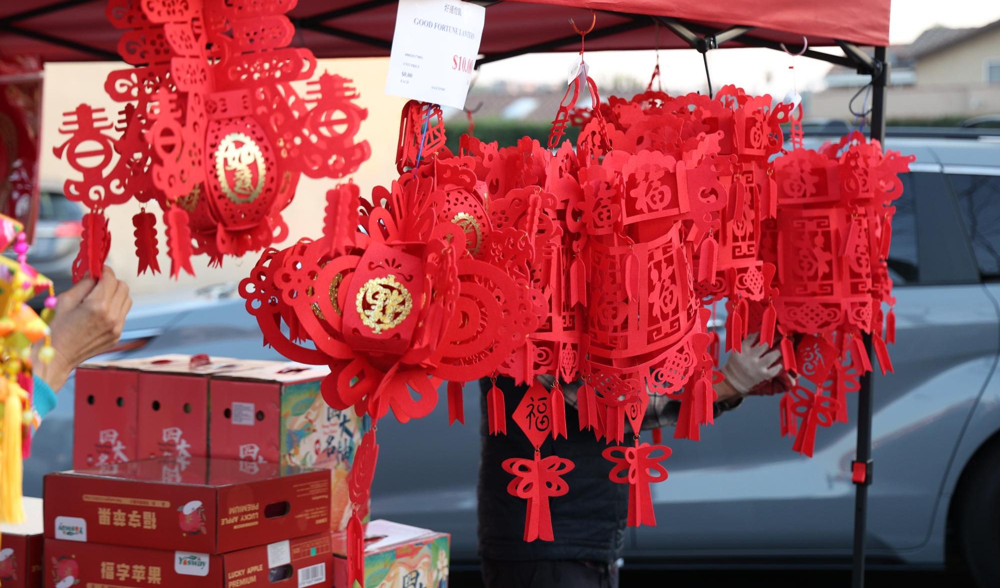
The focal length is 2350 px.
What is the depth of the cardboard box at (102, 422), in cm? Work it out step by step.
Opposite edges: (106, 363), (104, 465)
Actual span ≈ 22.5 cm
Span in the image = sqrt((106 - 104)^2 + (465 - 363)^2) = 102 px
Distance from the camera = focal length * actual span / span in the image = 2350 * 22.5 / 102 = 518.4 cm
